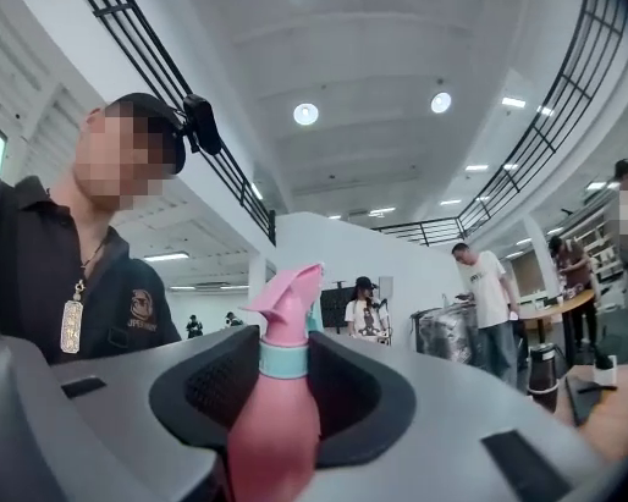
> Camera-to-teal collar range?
0.08 metres
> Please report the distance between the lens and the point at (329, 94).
3.45 metres
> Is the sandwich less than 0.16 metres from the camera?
This image doesn't seem to have a sandwich in it.
